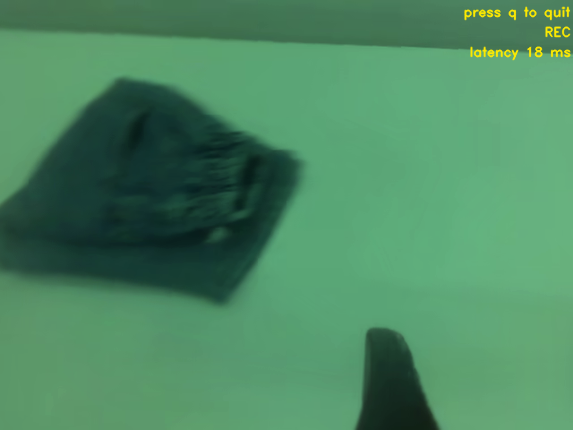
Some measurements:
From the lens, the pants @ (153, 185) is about 23.0 inches away.
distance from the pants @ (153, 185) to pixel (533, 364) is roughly 15.8 inches
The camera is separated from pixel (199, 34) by 32.9 inches.
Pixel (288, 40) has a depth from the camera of 32.0 inches.
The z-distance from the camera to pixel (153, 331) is 19.3 inches.
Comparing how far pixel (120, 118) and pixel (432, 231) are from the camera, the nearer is pixel (432, 231).
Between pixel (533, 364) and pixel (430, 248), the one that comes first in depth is pixel (533, 364).
